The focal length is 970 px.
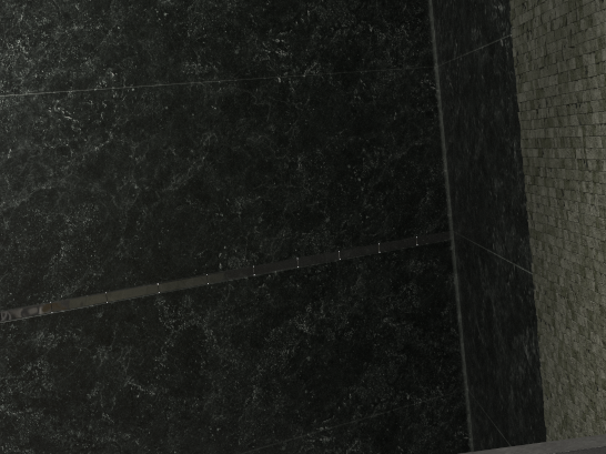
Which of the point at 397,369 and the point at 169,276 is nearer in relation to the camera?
the point at 169,276

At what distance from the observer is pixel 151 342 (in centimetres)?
276

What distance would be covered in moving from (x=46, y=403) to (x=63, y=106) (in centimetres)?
79

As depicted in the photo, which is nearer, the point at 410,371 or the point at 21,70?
the point at 21,70

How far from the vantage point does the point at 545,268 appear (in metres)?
2.09

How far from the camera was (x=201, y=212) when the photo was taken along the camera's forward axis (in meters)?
2.82

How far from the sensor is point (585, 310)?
1.83 m

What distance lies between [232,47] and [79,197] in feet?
2.04

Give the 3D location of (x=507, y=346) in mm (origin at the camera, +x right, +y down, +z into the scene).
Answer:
(551, 323, 2570)

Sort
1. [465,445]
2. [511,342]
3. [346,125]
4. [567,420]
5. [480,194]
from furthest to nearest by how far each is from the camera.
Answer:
1. [465,445]
2. [346,125]
3. [480,194]
4. [511,342]
5. [567,420]

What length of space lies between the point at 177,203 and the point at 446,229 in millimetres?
953

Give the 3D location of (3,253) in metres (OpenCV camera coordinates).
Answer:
(-0.77, 0.07, 2.57)

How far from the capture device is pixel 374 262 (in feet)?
10.2

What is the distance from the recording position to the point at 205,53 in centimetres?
281

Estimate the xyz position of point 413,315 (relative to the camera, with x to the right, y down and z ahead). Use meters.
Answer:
(0.37, 0.29, 3.18)

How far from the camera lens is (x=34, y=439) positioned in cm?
262

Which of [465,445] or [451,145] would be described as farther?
[465,445]

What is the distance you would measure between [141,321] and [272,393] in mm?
474

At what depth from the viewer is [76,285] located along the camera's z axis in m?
2.66

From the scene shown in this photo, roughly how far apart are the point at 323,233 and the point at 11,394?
1015mm

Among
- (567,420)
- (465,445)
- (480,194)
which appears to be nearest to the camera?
(567,420)

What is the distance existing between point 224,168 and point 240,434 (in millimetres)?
792

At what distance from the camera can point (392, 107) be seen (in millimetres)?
3115
